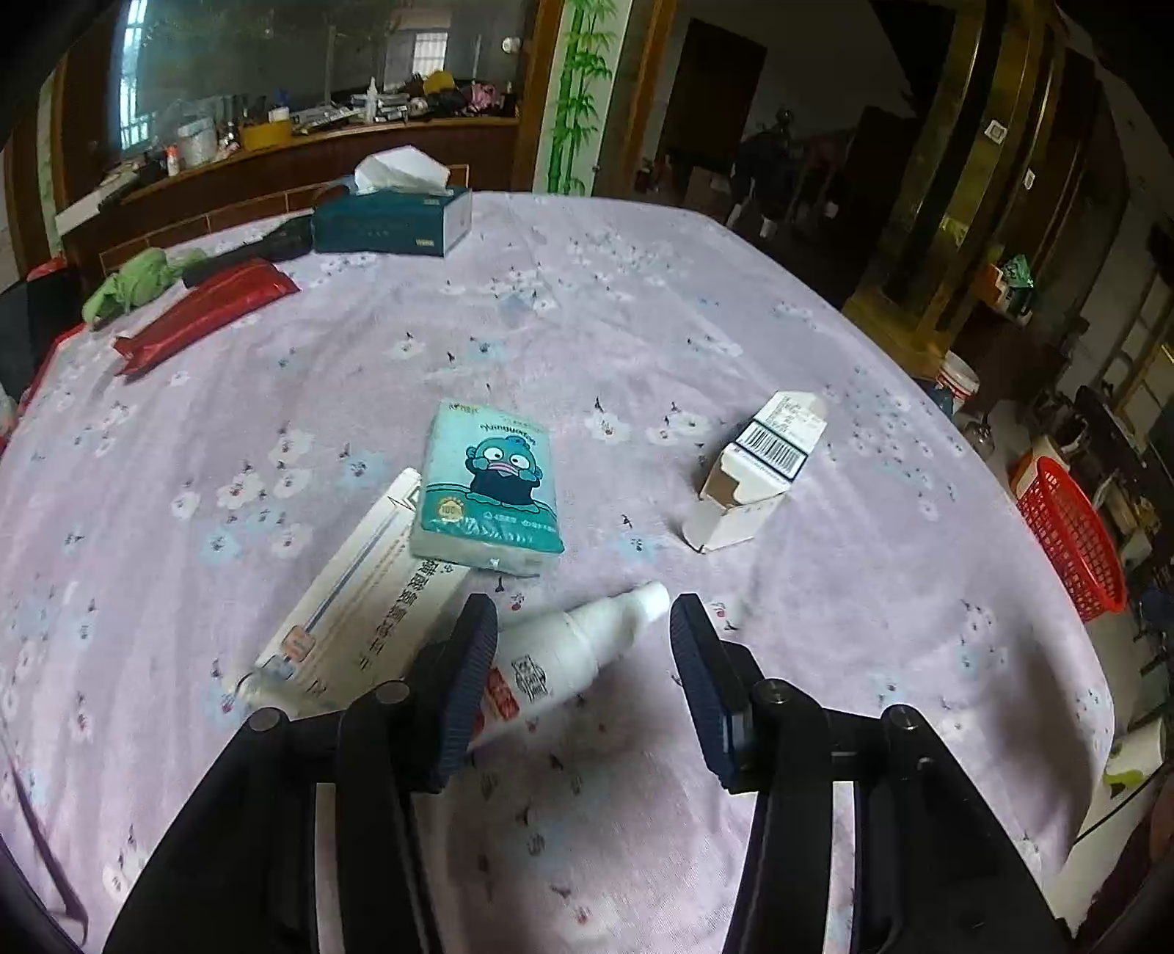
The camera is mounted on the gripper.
Could you tell me the width of the teal tissue pack at <486, 511>? Tell me briefly. 51mm, roughly.
depth from camera for the teal tissue pack at <486, 511>
Answer in a sentence. It's about 154mm away.
What distance separates the white carton at <756, 468> from the white bottle at <556, 654>? Tell me briefly. Looks like 117mm.
